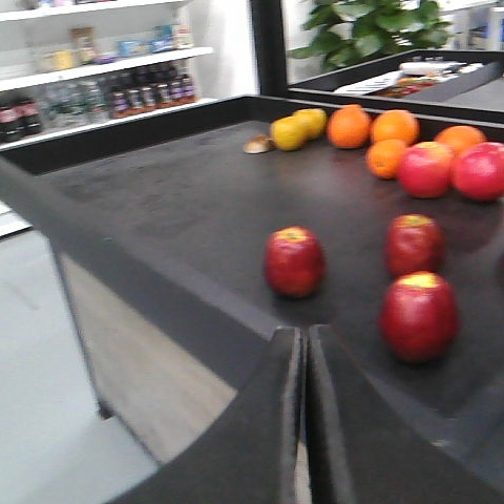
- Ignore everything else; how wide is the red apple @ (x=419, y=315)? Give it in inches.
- 2.8 inches.
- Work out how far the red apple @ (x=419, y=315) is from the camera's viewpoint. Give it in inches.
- 18.3 inches.
